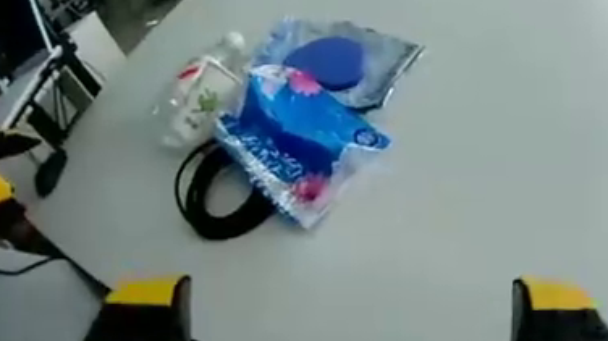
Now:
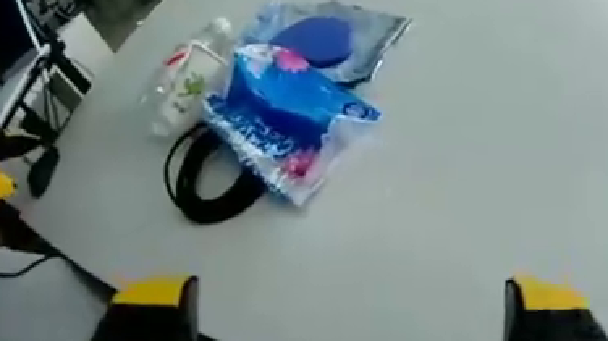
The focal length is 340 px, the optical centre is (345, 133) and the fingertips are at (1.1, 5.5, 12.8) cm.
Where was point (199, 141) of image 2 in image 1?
[210, 157]
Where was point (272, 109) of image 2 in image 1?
[284, 132]
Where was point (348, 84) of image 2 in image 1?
[359, 110]
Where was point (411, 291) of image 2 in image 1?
[413, 314]
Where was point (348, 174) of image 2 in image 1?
[357, 198]
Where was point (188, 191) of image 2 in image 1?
[197, 206]
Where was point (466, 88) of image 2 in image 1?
[475, 117]
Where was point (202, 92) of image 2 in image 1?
[216, 110]
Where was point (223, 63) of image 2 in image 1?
[237, 82]
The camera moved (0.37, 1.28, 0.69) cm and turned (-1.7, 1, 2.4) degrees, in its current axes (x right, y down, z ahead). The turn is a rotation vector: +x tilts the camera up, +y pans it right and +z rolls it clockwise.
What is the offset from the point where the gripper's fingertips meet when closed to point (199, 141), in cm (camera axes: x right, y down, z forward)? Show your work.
Match in image 1: (210, 157)
Lens distortion: too large to triangulate
Depth ≈ 32.3 cm
Right of the camera ≈ -14.8 cm
Down from the camera ≈ 0.8 cm
From the fingertips = (right, down, depth) − fingertips = (-14.8, 0.8, 32.3) − (1.1, 5.5, 12.8) = (-15.9, -4.7, 19.5) cm
Is that point where the fingertips would close? no
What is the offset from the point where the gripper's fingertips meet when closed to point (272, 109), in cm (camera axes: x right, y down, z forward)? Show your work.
Match in image 1: (284, 132)
Lens distortion: small
With the camera's turn undone = (284, 132) rotated by (1.7, -1, -2.4) degrees = (278, 125)
Parallax in y = 125 − 109 = 16 px
Pixels from centre = 125 − 133 = -8 px
Depth = (focal length × move down − pixels from centre × move ahead) ÷ parallax = (340 × 1.28 − (-8) × 0.69) ÷ 16 = (435.2 − (-5.52)) ÷ 16 = 440.72 ÷ 16 = 27.5 cm
Right of the camera ≈ -6.0 cm
Down from the camera ≈ -2.1 cm
From the fingertips = (right, down, depth) − fingertips = (-6.0, -2.1, 27.5) − (1.1, 5.5, 12.8) = (-7.1, -7.6, 14.7) cm
Is that point where the fingertips would close? no
